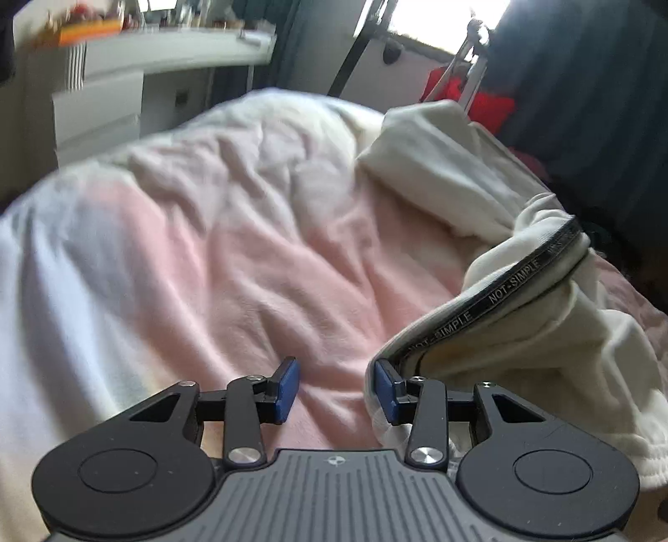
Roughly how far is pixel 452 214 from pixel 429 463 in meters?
0.289

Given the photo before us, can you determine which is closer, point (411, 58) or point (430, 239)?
point (430, 239)

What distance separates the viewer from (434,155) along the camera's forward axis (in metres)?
0.315

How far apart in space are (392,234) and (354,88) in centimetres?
148.2

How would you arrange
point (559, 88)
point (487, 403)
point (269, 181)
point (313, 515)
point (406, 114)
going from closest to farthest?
point (313, 515)
point (487, 403)
point (269, 181)
point (406, 114)
point (559, 88)

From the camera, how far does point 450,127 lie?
14.86 inches

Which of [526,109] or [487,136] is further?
[526,109]

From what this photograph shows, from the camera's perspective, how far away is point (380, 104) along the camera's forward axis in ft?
4.547

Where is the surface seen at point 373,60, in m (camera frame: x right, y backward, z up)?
(0.179, -1.262, 1.167)

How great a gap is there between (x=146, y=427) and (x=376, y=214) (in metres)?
0.277

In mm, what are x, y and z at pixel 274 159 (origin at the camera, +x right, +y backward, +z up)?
(-65, -294, 132)

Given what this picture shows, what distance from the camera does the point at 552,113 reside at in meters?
1.016

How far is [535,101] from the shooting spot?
102.3 centimetres

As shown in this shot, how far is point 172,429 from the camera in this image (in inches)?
2.50

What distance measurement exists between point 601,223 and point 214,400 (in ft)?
4.971

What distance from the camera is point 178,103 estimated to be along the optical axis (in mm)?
1293

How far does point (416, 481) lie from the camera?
5.2 cm

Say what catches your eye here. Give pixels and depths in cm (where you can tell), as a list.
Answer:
- sweatpants (521, 300)
- pink blanket (217, 259)
- white dresser (125, 75): 63.0 cm
